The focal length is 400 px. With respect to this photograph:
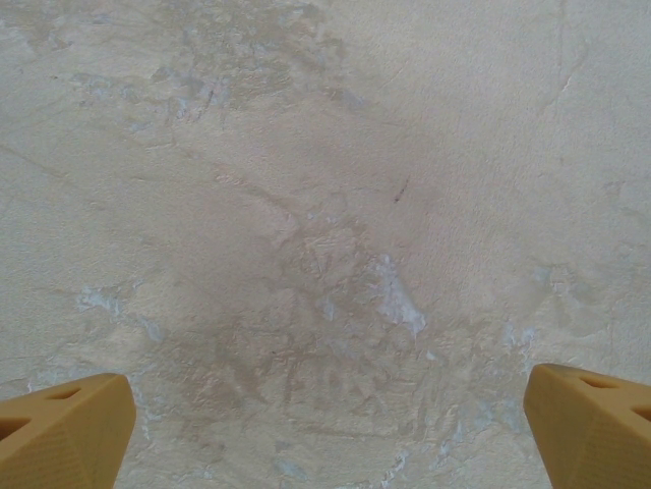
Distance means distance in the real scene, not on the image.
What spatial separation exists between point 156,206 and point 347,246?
8.5cm

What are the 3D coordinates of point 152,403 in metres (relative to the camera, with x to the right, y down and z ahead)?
(-0.065, 0.062, 0.151)

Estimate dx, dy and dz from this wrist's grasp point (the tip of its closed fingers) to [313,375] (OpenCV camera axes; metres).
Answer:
(-0.004, 0.019, 0.065)

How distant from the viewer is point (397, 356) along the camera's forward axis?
163 millimetres

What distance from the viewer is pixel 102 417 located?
8.3 cm

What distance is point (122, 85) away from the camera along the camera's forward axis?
0.19 m

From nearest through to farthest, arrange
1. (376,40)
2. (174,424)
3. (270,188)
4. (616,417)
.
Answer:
(616,417) → (174,424) → (270,188) → (376,40)

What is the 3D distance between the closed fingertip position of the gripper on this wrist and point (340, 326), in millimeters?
71

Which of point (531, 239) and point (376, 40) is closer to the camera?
point (531, 239)

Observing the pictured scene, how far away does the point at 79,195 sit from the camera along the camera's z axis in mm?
171

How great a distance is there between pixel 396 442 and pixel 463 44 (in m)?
0.20

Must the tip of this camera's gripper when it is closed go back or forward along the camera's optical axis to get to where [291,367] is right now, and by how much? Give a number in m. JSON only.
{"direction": "forward", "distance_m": 0.065}

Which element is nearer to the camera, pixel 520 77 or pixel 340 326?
pixel 340 326

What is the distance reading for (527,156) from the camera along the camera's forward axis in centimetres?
19.3

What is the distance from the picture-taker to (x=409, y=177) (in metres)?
0.18

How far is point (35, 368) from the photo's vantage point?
0.496 feet

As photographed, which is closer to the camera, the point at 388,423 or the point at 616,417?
the point at 616,417

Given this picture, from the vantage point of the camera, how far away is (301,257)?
0.17m

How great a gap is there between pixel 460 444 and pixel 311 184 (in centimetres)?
12.4

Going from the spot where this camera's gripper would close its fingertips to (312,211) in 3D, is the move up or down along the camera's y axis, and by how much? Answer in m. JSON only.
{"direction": "up", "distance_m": 0.048}

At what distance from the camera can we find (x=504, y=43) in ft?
0.69

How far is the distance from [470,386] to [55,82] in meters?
0.23

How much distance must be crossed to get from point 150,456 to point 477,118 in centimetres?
20.7

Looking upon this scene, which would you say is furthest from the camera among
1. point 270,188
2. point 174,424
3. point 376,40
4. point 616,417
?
point 376,40

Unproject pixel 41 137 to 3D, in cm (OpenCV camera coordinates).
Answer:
(-12.6, -4.7, 17.7)

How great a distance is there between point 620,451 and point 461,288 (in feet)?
0.36

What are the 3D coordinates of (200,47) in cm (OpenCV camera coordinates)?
(-6.0, -9.6, 19.6)
